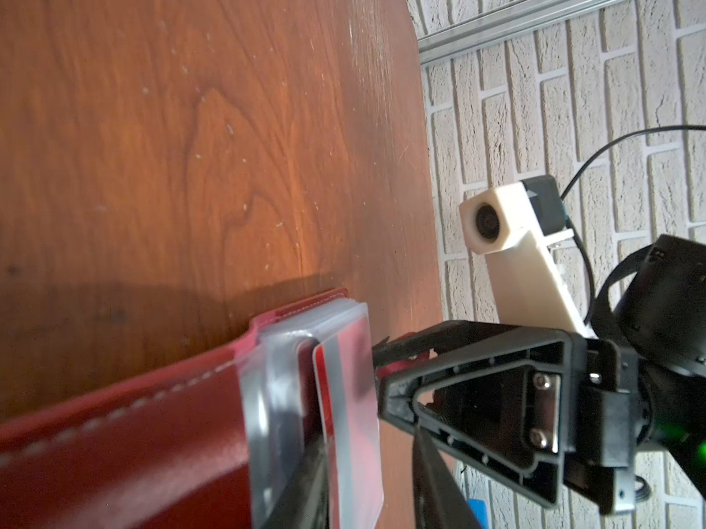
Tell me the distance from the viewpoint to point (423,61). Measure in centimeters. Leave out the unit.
56.5

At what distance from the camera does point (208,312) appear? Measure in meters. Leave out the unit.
0.085

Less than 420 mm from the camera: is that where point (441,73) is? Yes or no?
No

